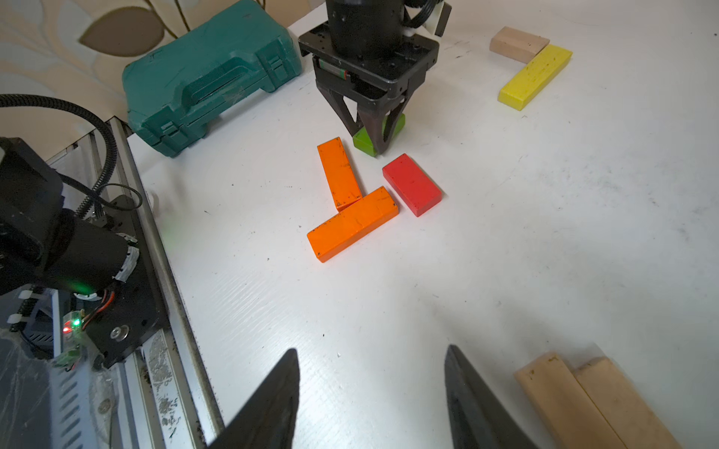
What's the planar correction from the current tool axis to the green block at (358, 136)? -> 0.9 centimetres to the left, then 4.1 centimetres up
As the gripper's camera sees it, which way, up or down, to aim at the red block at (405, 176)? -> up
How much do the fingers need to go left or right to get in line with the red block at (405, 176)? -> 3.9 centimetres to the right
How far is the orange block at (363, 217) from my fingertips? -> 15.6 centimetres
Approach-axis distance from fingertips to the red block at (405, 176), please. -> 18.2 centimetres
gripper pushed 10 centimetres where it points... still short of the green block at (358, 136)? -> yep
